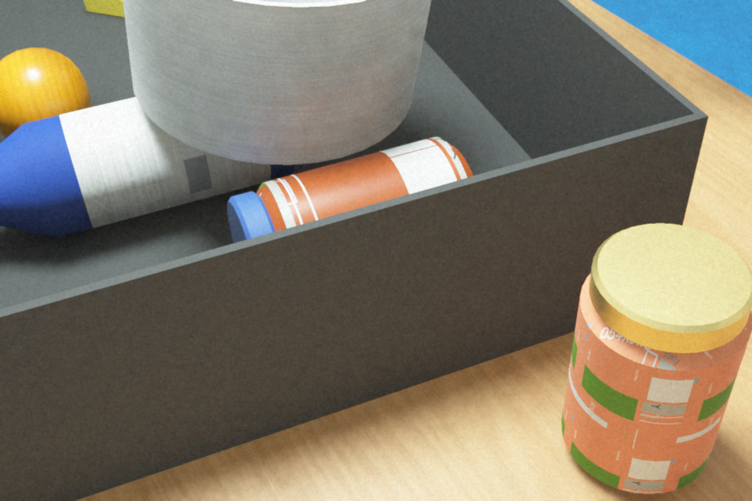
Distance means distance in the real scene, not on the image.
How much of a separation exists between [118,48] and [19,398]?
0.419m

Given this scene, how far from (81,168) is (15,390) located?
0.581 feet

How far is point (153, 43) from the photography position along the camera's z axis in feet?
1.556

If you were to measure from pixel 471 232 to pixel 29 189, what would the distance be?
0.253 metres

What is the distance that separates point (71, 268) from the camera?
21.48 inches

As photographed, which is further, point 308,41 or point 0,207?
point 0,207

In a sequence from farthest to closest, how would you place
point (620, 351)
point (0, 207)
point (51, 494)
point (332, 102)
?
point (0, 207), point (332, 102), point (51, 494), point (620, 351)

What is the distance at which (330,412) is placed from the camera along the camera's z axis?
46.2 cm

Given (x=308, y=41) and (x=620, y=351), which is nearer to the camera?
(x=620, y=351)

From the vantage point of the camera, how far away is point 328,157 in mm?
506

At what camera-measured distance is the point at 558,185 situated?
423 mm

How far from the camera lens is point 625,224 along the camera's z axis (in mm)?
459

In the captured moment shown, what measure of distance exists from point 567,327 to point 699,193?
152 millimetres

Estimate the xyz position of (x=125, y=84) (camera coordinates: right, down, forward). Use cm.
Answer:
(-18.4, -12.2, 69.4)

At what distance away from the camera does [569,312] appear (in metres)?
0.486

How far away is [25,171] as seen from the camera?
1.692 ft

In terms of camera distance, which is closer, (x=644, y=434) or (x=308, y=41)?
(x=644, y=434)

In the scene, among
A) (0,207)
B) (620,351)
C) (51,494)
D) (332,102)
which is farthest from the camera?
(0,207)

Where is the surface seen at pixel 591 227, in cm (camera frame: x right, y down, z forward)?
(10.3, -1.1, 45.0)

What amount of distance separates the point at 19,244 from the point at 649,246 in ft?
1.216

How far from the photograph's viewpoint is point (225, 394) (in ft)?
1.397

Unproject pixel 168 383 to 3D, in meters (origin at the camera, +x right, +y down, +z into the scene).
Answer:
(-0.090, 0.057, 0.407)

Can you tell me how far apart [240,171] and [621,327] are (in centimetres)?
27.0
